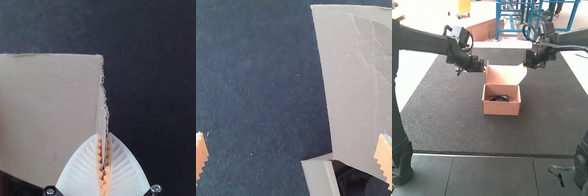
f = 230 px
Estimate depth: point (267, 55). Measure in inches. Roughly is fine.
11
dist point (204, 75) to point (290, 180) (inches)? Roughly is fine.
7
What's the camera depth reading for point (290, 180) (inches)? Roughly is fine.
10
